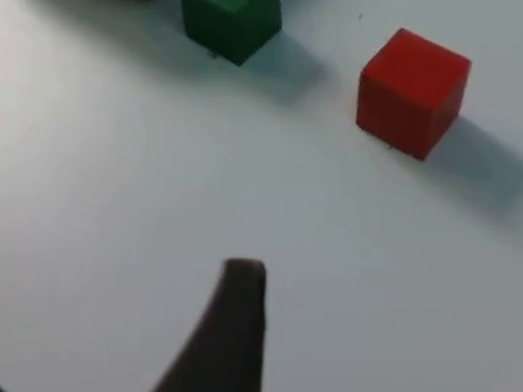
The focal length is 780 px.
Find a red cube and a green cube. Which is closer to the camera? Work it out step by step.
Red cube: at (414, 82), depth ~ 46.3 cm
Green cube: at (231, 3), depth ~ 51.6 cm
Comparison: 46.3 < 51.6
Closer to the camera: red cube
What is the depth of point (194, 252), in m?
0.451
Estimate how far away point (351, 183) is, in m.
0.480
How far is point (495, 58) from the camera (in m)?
0.546
